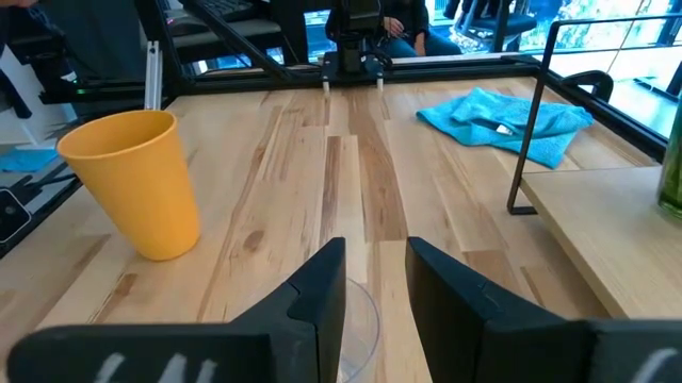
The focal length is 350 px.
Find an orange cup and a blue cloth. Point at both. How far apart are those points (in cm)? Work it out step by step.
Orange cup: at (122, 152), depth: about 24.5 cm
Blue cloth: at (470, 116), depth: about 52.0 cm
Gap across the image: about 35.8 cm
Depth gap = 52.0 - 24.5 = 27.5 cm
Total distance = sqrt(gap across the image^2 + depth gap^2) = sqrt(35.8^2 + 27.5^2) = 45.1 cm
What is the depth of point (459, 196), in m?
0.39
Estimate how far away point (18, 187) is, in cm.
37.8
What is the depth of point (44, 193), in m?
0.41
